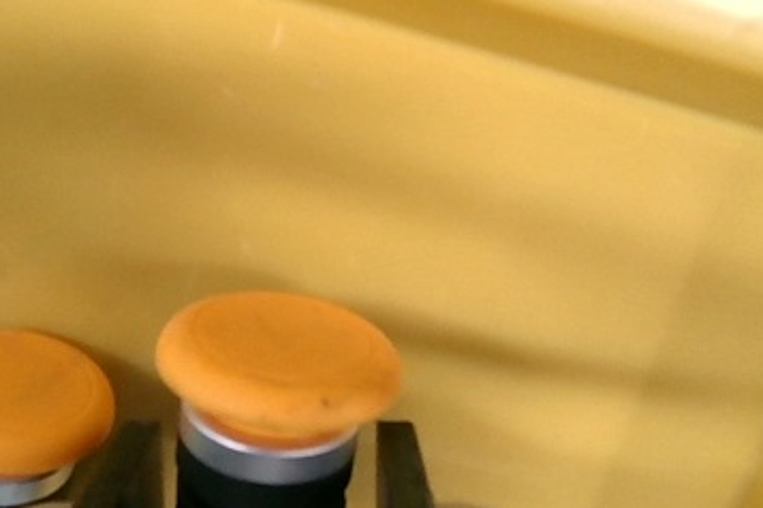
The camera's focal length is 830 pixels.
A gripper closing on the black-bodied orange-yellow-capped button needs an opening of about 0.038 m.
